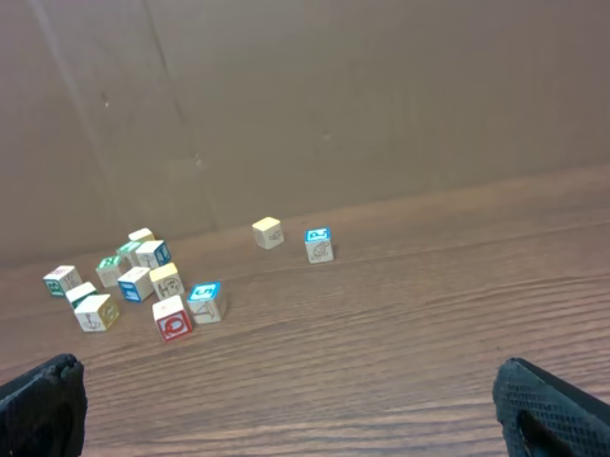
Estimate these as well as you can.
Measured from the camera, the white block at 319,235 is 48.3 cm away.
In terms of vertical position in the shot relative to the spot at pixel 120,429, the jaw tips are further up.
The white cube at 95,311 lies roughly 42.3 cm from the fingertips.
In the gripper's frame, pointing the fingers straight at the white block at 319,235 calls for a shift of 2.0 cm right and 13.9 cm down.
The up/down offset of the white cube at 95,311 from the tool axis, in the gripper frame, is 20.0 cm down.
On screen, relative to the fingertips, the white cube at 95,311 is higher.
